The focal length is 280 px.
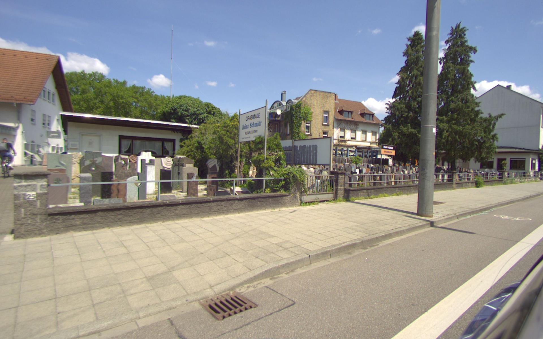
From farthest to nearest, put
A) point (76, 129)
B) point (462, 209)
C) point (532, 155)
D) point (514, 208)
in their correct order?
point (532, 155) → point (76, 129) → point (514, 208) → point (462, 209)

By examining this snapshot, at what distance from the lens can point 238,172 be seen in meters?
12.0

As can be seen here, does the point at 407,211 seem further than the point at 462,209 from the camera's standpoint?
No

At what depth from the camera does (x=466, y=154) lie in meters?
28.1

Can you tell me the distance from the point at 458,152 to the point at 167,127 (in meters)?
27.4

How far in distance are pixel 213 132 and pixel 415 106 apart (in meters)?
26.9

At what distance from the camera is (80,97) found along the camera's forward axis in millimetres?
68736

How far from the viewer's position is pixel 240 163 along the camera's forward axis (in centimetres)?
1191

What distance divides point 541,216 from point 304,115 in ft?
114

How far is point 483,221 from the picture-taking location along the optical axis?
7.77m

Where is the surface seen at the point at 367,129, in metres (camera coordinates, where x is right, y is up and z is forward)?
(16.80, 5.91, 47.16)

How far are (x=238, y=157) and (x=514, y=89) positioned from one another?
166 ft

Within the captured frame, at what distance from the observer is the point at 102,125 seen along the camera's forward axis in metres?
14.8

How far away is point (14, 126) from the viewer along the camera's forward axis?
24.4 metres

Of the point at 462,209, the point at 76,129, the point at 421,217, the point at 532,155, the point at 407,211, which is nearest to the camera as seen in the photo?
the point at 421,217

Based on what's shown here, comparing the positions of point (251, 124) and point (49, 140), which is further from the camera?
point (49, 140)

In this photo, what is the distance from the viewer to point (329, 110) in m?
44.1

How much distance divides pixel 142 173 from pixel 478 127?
30.7 metres

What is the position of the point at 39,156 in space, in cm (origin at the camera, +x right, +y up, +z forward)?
(-2315, 93, 2843)

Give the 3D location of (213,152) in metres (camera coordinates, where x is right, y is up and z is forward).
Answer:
(-2.44, 0.58, 12.58)

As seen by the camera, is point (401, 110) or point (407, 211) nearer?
point (407, 211)

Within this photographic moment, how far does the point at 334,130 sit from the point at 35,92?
3706cm

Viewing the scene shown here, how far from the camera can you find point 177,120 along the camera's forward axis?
17362mm
